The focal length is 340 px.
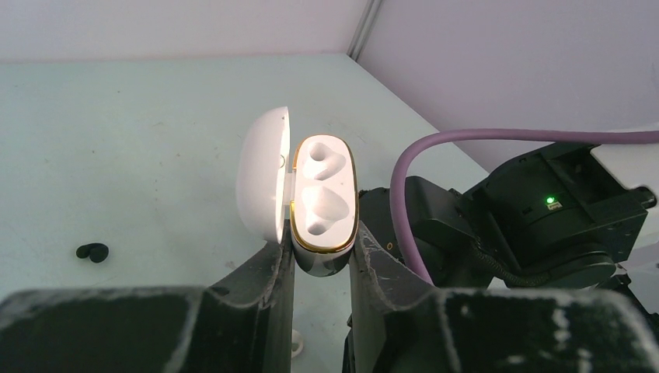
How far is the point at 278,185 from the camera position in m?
0.102

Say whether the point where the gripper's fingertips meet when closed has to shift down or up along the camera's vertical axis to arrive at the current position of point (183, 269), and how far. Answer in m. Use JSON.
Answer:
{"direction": "down", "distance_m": 0.071}

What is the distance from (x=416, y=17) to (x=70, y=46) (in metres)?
0.709

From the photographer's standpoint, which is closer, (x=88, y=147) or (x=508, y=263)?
(x=508, y=263)

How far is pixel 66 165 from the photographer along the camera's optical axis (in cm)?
39.8

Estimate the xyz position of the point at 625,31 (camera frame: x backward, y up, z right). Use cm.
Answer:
(-56.5, 26.6, 50.1)

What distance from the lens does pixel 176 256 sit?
1.209 ft

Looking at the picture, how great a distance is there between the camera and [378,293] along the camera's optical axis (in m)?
0.071

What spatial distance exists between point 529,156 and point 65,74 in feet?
2.044

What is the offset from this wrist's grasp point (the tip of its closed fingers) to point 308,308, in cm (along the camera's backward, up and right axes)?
(-23.0, -12.1, -2.4)

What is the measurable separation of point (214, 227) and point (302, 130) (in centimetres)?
27.2

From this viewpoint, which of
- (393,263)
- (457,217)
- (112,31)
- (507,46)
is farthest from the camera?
(507,46)

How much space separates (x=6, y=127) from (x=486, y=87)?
834mm

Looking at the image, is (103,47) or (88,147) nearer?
(88,147)

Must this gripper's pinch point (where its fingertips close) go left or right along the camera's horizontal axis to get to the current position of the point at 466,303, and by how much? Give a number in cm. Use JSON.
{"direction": "right", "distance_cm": 1.6}

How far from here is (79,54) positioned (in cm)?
53.0

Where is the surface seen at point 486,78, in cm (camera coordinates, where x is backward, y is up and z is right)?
(-74.1, 24.2, 34.6)

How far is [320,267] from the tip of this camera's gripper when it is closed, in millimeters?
38

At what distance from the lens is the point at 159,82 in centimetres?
56.7

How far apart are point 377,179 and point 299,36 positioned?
437mm

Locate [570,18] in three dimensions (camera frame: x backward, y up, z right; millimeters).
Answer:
(-610, 312, 440)

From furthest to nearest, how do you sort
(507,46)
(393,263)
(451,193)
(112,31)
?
(507,46) > (112,31) > (451,193) > (393,263)

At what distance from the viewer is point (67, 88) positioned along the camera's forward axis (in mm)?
483

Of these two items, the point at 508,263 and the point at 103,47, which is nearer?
the point at 508,263

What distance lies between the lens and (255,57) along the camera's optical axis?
74.2cm

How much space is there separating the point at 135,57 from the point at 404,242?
63.0 centimetres

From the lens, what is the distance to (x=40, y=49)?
493 millimetres
